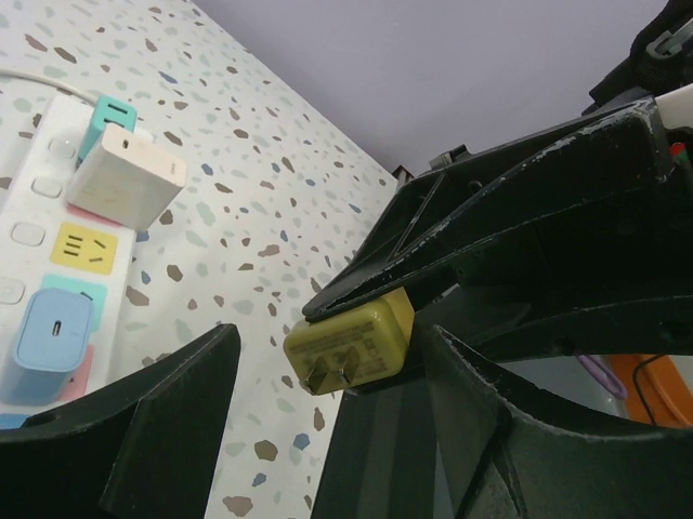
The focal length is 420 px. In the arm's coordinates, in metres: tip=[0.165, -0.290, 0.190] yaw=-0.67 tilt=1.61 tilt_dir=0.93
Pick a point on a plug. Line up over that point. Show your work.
Plug: at (349, 344)
Spot straight below the gripper: (330, 332)
Error right in the image ≈ 0.006 m
Error up in the image ≈ -0.004 m
Image right, in the arm's axes = (cos(yaw), sin(yaw)) = (cos(-0.67), sin(-0.67)) = (0.784, -0.621)
Image up, in the arm's axes = (-sin(yaw), cos(yaw)) = (0.621, 0.784)
Move = error right × image right + error up × image up = 0.006 × (0.784, -0.621) + (-0.004) × (0.621, 0.784) = (0.002, -0.007) m
New position = tip + move = (0.165, -0.290) + (0.002, -0.007) = (0.167, -0.297) m
Length of the move = √(0.002² + (-0.007)²) = 0.007 m
Lined up already (within 0.02 m)? 0.007 < 0.02, so yes
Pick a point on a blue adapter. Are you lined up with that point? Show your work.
Blue adapter: at (49, 335)
Spot straight below the gripper: (330, 332)
Error right in the image ≈ -0.084 m
Error up in the image ≈ 0.025 m
Image right, in the arm's axes = (cos(yaw), sin(yaw)) = (cos(-0.67), sin(-0.67)) = (0.784, -0.621)
Image up, in the arm's axes = (-sin(yaw), cos(yaw)) = (0.621, 0.784)
Move = error right × image right + error up × image up = -0.084 × (0.784, -0.621) + 0.025 × (0.621, 0.784) = (-0.050, 0.072) m
New position = tip + move = (0.165, -0.290) + (-0.050, 0.072) = (0.115, -0.218) m
Length of the move = √((-0.050)² + 0.072²) = 0.088 m
Lined up (within 0.02 m)? 0.088 ≥ 0.02, so no
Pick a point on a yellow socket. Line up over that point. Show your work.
Yellow socket: at (85, 247)
Spot straight below the gripper: (330, 332)
Error right in the image ≈ -0.096 m
Error up in the image ≈ 0.113 m
Image right, in the arm's axes = (cos(yaw), sin(yaw)) = (cos(-0.67), sin(-0.67)) = (0.784, -0.621)
Image up, in the arm's axes = (-sin(yaw), cos(yaw)) = (0.621, 0.784)
Move = error right × image right + error up × image up = -0.096 × (0.784, -0.621) + 0.113 × (0.621, 0.784) = (-0.005, 0.148) m
New position = tip + move = (0.165, -0.290) + (-0.005, 0.148) = (0.160, -0.142) m
Length of the move = √((-0.005)² + 0.148²) = 0.148 m
Lined up already (within 0.02 m)? 0.148 ≥ 0.02, so no
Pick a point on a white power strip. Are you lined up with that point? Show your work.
White power strip: at (49, 162)
Spot straight below the gripper: (330, 332)
Error right in the image ≈ -0.141 m
Error up in the image ≈ 0.167 m
Image right, in the arm's axes = (cos(yaw), sin(yaw)) = (cos(-0.67), sin(-0.67)) = (0.784, -0.621)
Image up, in the arm's axes = (-sin(yaw), cos(yaw)) = (0.621, 0.784)
Move = error right × image right + error up × image up = -0.141 × (0.784, -0.621) + 0.167 × (0.621, 0.784) = (-0.007, 0.218) m
New position = tip + move = (0.165, -0.290) + (-0.007, 0.218) = (0.158, -0.072) m
Length of the move = √((-0.007)² + 0.218²) = 0.218 m
Lined up (within 0.02 m)? 0.218 ≥ 0.02, so no
